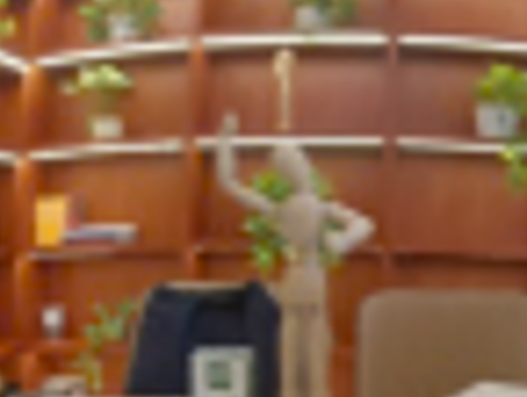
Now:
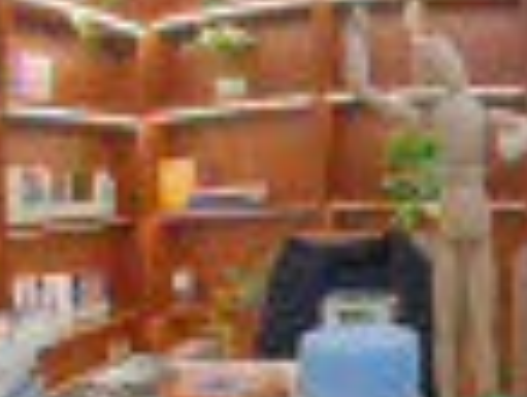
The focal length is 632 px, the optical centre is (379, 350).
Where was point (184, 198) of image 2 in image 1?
[56, 236]
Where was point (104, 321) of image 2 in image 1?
out of view
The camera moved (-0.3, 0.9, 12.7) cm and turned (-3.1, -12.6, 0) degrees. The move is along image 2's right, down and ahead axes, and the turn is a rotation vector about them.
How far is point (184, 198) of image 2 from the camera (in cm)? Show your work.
In image 1: (56, 236)
Lens distortion: too large to triangulate
Estimated depth ≈ 251.9 cm
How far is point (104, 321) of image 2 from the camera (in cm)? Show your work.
In image 1: out of view, so can't triangulate
Estimated depth ≈ 236.3 cm
